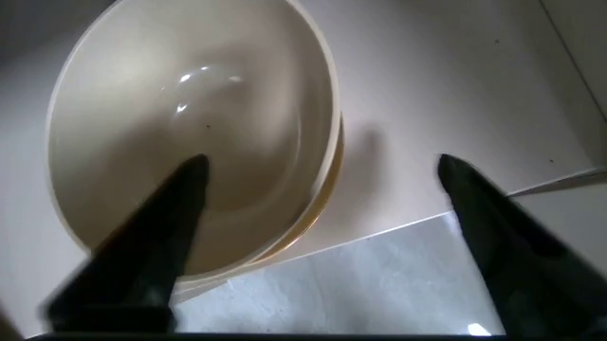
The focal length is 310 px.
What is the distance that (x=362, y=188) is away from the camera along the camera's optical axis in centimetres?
18.8

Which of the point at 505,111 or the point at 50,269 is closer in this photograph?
the point at 505,111

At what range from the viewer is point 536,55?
0.168 m

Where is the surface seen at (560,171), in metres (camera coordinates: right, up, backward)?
(0.132, -0.001, -0.160)

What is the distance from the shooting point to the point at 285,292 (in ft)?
1.927

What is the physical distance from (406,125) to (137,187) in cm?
16.0

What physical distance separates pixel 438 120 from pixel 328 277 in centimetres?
45.1

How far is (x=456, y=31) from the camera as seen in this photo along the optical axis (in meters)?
0.186

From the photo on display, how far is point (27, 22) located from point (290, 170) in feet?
0.924

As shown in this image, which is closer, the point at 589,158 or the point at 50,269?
the point at 589,158

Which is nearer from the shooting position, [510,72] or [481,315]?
[510,72]

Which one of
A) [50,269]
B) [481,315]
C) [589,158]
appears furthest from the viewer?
[481,315]

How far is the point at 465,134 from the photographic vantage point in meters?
0.176

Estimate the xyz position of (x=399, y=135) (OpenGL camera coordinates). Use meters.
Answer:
(0.058, 0.020, -0.186)

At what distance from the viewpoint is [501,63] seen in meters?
0.175

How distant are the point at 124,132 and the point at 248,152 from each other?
7.1 centimetres

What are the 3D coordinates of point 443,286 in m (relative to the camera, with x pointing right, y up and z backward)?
(0.235, -0.196, -0.522)

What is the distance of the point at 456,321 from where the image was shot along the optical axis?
0.511m

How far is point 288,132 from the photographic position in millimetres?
189

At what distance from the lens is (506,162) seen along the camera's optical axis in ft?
0.552

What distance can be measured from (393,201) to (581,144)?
9.8cm

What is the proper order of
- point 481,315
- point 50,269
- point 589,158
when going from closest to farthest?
1. point 589,158
2. point 50,269
3. point 481,315

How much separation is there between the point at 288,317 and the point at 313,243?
453 mm
